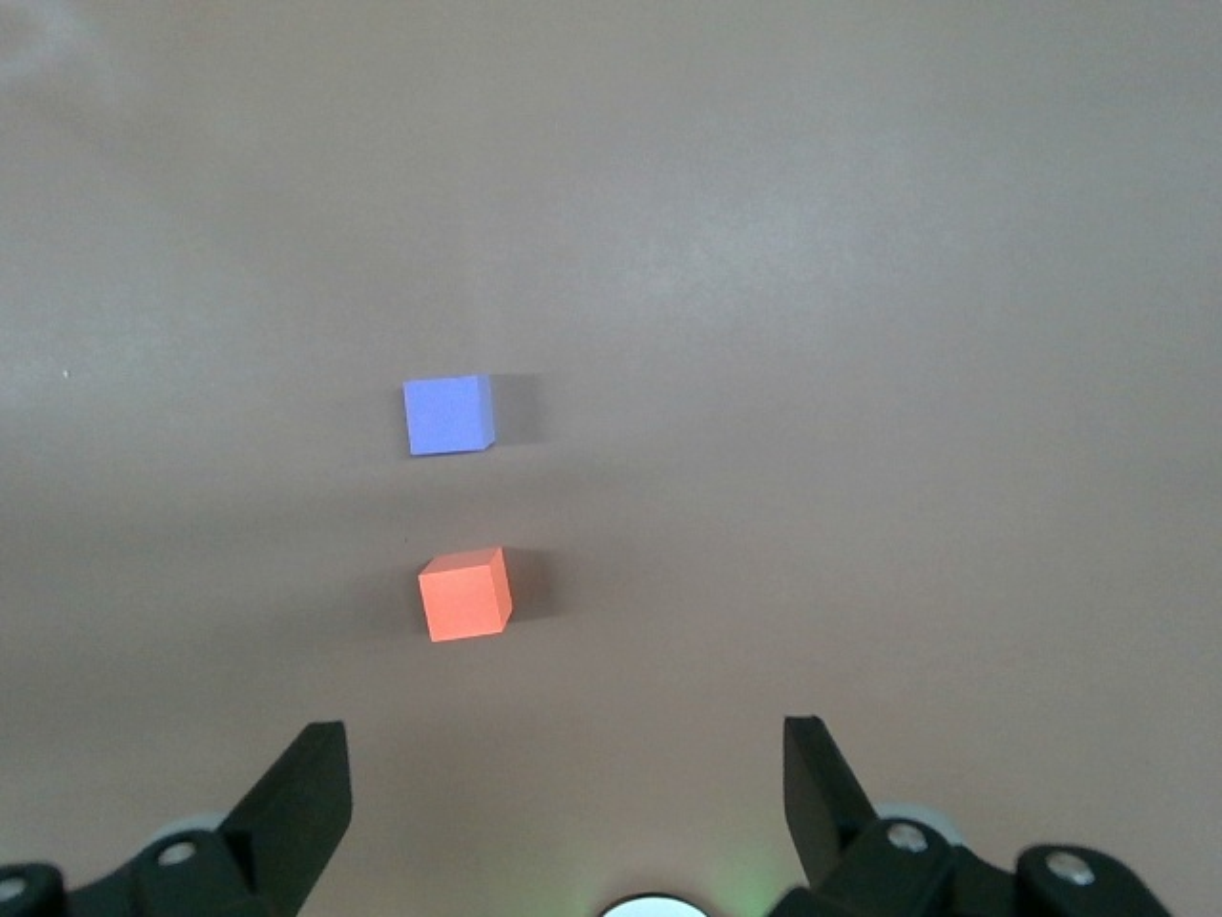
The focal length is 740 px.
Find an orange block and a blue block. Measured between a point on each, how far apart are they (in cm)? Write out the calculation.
Orange block: at (464, 587), depth ≈ 61.9 cm
Blue block: at (447, 409), depth ≈ 59.6 cm
Difference in the image plane ≈ 14.7 cm
Depth difference = 61.9 - 59.6 = 2.3 cm
Total distance = √(difference in the image plane² + depth difference²) = √(14.7² + 2.3²) = 14.9 cm
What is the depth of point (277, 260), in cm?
64.1
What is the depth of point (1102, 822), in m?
0.71
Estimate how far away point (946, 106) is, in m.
0.61
